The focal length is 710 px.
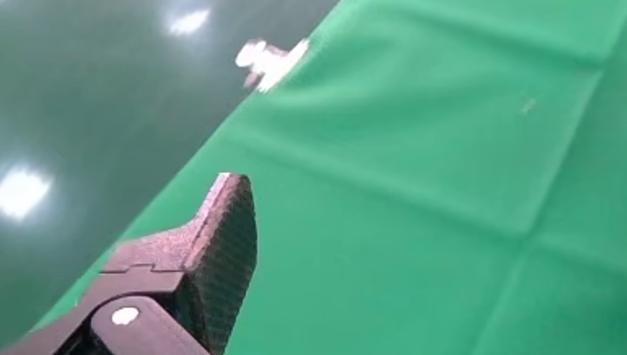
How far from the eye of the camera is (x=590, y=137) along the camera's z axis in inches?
26.37

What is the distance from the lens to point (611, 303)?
1.819 feet

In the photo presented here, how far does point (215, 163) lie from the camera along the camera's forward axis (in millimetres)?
675

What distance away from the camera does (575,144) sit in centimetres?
66.6

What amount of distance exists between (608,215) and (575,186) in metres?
0.04

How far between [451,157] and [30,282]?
1.223ft

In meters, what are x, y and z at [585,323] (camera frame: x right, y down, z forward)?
(0.219, 0.118, 0.547)

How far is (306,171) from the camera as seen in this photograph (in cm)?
66.4

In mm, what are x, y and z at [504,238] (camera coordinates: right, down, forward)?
(167, 54, 604)

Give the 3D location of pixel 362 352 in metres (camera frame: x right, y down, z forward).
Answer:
(0.039, 0.134, 0.548)

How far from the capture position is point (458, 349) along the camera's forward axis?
54.2cm

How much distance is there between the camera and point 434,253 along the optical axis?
600mm

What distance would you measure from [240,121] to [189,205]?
108 mm

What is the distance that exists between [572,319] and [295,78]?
14.51 inches

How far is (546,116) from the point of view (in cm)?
69.4

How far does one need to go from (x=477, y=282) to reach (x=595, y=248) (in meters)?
0.11

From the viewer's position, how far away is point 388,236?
0.61 meters
